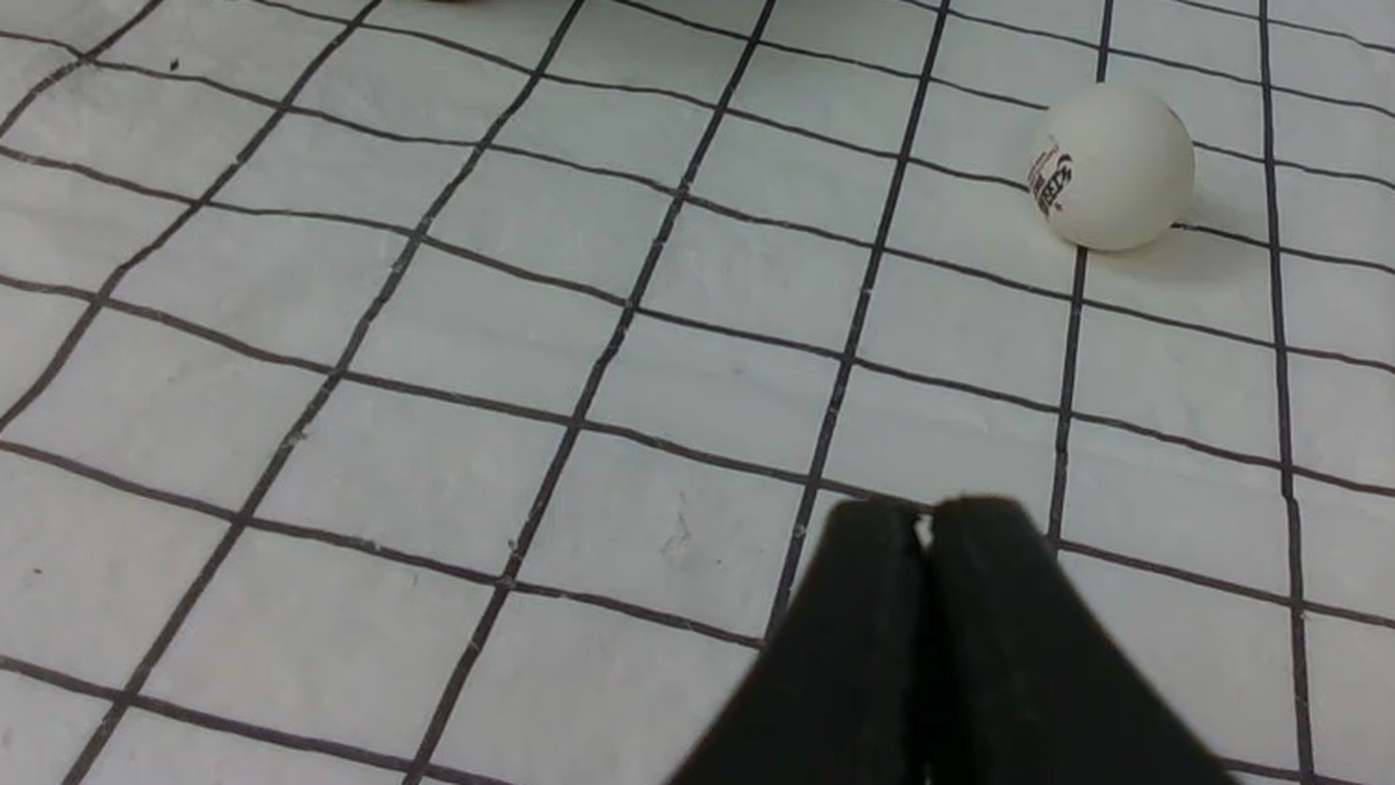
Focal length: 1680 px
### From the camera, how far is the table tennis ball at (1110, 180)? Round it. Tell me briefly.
The table tennis ball at (1110, 180) appears at a camera distance of 40 cm.

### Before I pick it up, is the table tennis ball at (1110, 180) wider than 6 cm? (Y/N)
N

